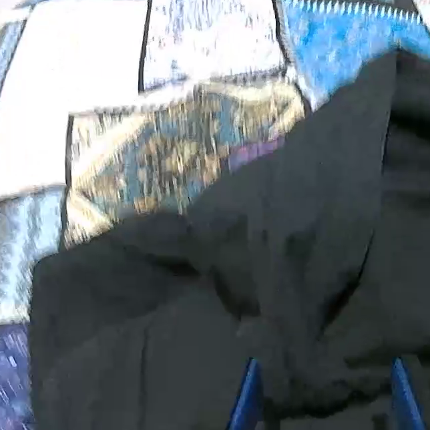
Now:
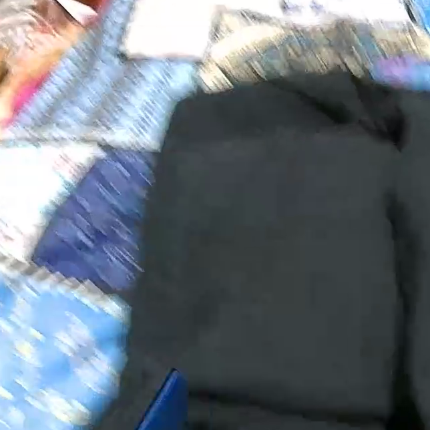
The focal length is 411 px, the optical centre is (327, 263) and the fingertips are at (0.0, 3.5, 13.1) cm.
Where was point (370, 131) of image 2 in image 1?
[219, 289]
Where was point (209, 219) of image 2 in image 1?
[90, 413]
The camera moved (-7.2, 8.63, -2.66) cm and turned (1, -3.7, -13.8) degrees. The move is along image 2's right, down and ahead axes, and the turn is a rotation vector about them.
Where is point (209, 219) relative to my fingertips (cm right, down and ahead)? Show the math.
In image 1: (90, 413)
Lens distortion: too large to triangulate
Estimated depth ≈ 21.2 cm
Right of the camera ≈ -6.3 cm
Down from the camera ≈ -2.4 cm
From the fingertips = (right, down, depth) − fingertips = (-6.3, -2.4, 21.2) − (0.0, 3.5, 13.1) = (-6.3, -5.9, 8.1) cm
Is that point where the fingertips would close? no
